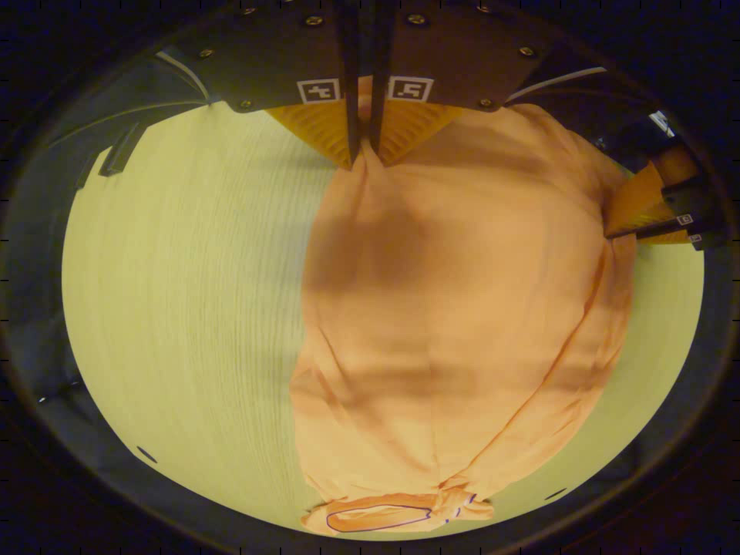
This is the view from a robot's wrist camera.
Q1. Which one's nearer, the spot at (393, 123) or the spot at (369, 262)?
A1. Pretty sure it's the spot at (393, 123).

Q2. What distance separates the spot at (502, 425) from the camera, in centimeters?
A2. Looks like 12.8 cm.

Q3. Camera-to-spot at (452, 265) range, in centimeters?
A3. Its depth is about 12.9 cm.

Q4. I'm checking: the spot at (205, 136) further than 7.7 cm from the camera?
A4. Yes.

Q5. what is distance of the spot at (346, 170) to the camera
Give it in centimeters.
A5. 13.1 cm, roughly.

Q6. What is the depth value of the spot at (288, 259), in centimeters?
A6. 13.4 cm or so.

